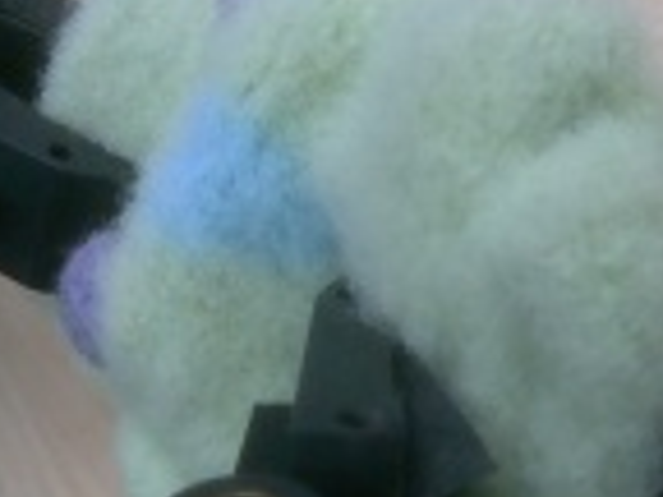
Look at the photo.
Would you say point (112, 181) sits under 30 cm away from the camera?
a. Yes
b. No
a
Is point (379, 29) less than 5 cm out from the lens?
a. No
b. Yes
a
Tell me how far into the scene point (646, 154) sits, measured from the camera.
a. 7.7 cm
b. 12.4 cm
a
Depth to point (591, 34), please.
a. 2.5 cm
b. 7.8 cm
c. 4.4 cm
b
Let me know the depth of point (407, 11).
a. 8.5 cm
b. 4.5 cm
c. 16.0 cm
a
Tell me the distance from the viewpoint to point (301, 172).
a. 6.3 cm
b. 12.6 cm
c. 4.5 cm
d. 8.9 cm
d
